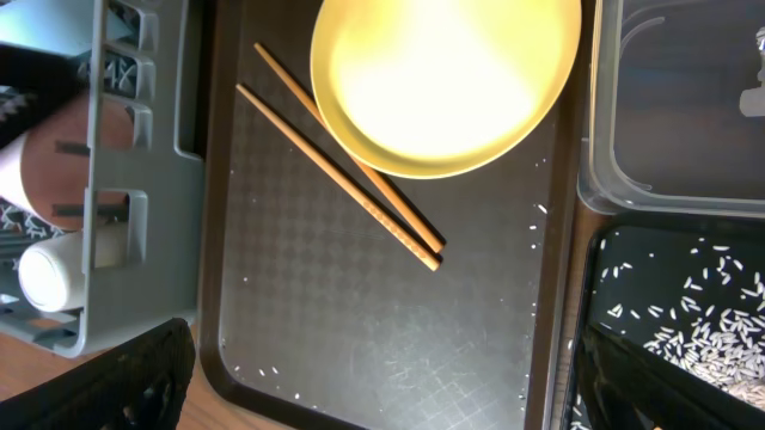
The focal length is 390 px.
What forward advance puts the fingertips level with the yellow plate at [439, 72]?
22.3 cm.
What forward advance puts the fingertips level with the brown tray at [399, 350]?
15.1 cm.
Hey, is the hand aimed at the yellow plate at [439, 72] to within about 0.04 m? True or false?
False.
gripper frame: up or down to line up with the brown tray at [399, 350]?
Down.
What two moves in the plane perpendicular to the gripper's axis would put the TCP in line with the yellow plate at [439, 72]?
Right: 4.2 cm, then up: 4.8 cm.
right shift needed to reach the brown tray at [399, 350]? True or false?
True.
